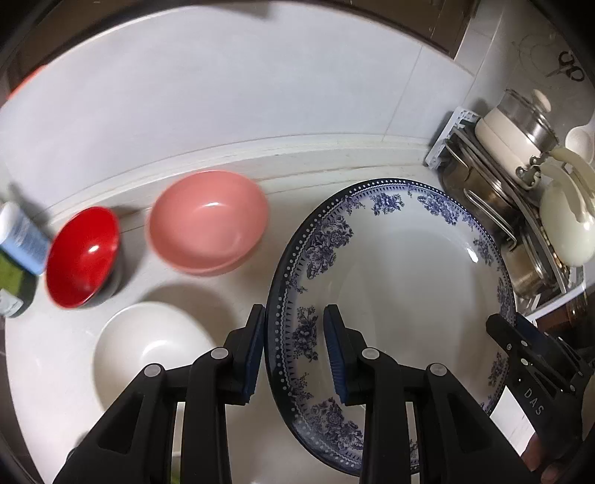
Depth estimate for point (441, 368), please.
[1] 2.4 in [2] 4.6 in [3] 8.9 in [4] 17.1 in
[1] 2.4 in
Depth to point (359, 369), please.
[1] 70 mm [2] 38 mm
[1] 70 mm
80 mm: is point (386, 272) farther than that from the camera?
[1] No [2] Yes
[2] Yes
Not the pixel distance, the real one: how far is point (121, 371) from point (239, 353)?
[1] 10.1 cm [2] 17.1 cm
[2] 17.1 cm
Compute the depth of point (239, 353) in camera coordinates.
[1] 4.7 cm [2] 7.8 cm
[2] 7.8 cm
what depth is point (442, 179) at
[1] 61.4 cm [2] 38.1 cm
[2] 38.1 cm
